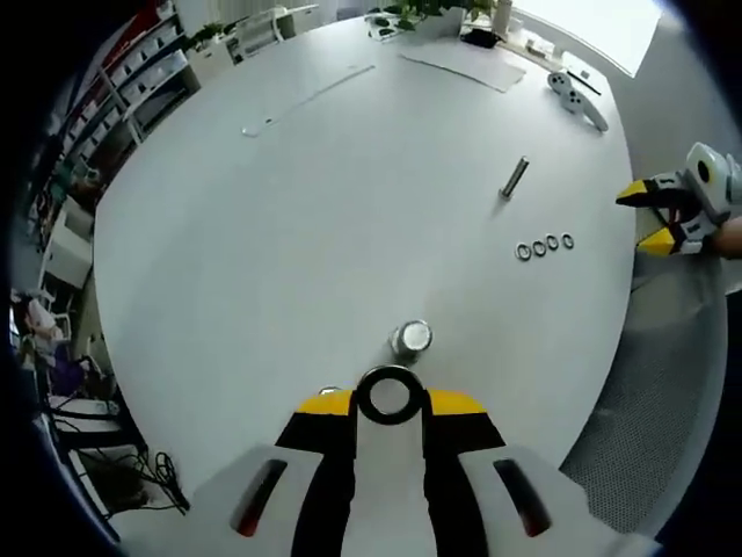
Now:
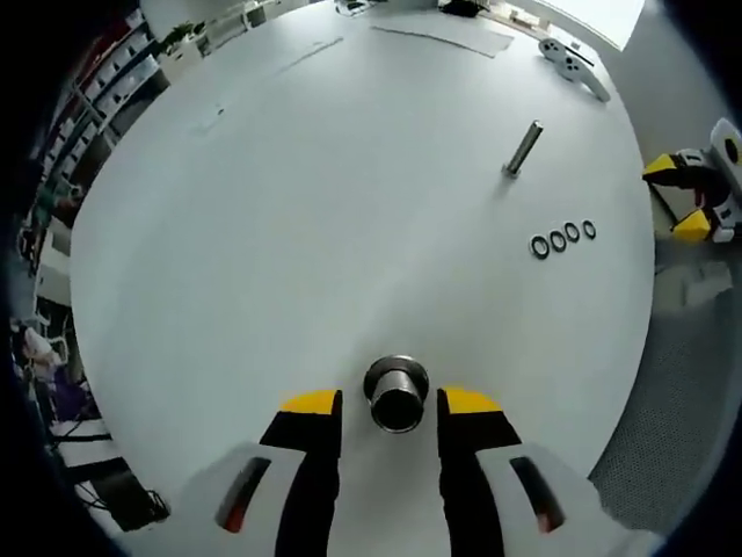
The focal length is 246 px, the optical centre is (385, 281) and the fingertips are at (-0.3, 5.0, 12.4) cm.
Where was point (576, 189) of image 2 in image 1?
[561, 209]
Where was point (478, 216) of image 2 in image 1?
[476, 228]
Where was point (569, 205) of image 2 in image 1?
[553, 221]
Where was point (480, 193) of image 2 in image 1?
[479, 211]
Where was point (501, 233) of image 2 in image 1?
[493, 241]
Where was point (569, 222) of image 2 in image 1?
[551, 234]
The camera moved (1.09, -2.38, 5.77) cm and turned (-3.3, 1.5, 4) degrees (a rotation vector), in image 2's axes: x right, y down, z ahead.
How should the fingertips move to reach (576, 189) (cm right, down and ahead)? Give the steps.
Match in image 1: (561, 209)
Lens distortion: too large to triangulate
Estimated depth ≈ 18.0 cm
Right of the camera ≈ 19.5 cm
Down from the camera ≈ -9.4 cm
Offset = (right, down, depth) - fingertips = (19.5, -9.4, 18.0) - (-0.3, 5.0, 12.4) = (19.8, -14.4, 5.6) cm
Is that point where the fingertips would close? no
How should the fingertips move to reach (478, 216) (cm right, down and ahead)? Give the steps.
Match in image 1: (476, 228)
Lens distortion: small
With the camera's turn undone = (476, 228) rotated by (3.3, -1.5, -4) degrees = (466, 207)
Shift in x = 466 - 478 = -12 px
Pixels from centre = 466 - 385 = 81 px
Depth = (focal length · move right - pixels from centre · move ahead) / shift = (246 · 1.09 - 81 · 5.77) / (-12) = (268.14 - 467.37) / (-12) = -199.23 / (-12) = 16.6 cm
Right of the camera ≈ 6.8 cm
Down from the camera ≈ -4.8 cm
Offset = (right, down, depth) - fingertips = (6.8, -4.8, 16.6) - (-0.3, 5.0, 12.4) = (7.1, -9.8, 4.2) cm
Is that point where the fingertips would close? no
